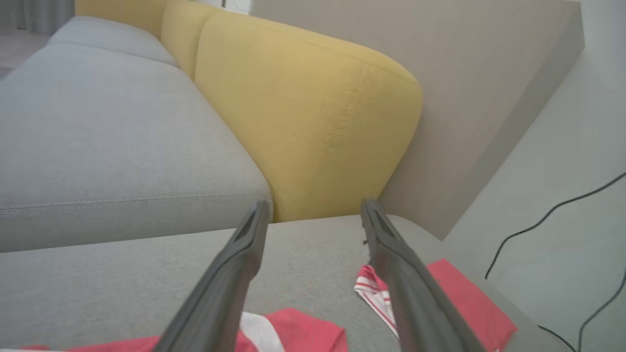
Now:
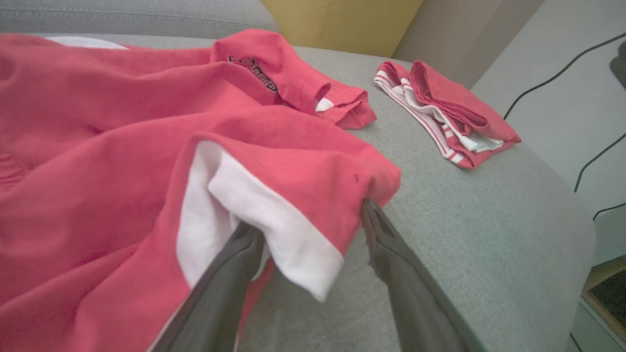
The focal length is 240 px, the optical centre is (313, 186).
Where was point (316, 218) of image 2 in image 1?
out of view
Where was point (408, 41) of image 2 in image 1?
[390, 190]
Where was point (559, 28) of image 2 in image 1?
[529, 179]
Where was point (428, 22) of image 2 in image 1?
[407, 177]
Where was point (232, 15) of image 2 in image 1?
[224, 188]
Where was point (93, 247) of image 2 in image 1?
out of view
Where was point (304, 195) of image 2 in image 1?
out of view
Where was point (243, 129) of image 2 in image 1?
out of view
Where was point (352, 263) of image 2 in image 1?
out of view
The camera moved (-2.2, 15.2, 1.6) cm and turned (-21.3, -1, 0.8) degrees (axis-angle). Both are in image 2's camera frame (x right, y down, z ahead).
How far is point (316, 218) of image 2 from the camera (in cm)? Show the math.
In image 1: out of view, so can't triangulate
Depth ≈ 8.6 cm
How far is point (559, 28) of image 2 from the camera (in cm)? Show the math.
In image 1: (529, 179)
Lens distortion: too large to triangulate
Depth ≈ 58.7 cm
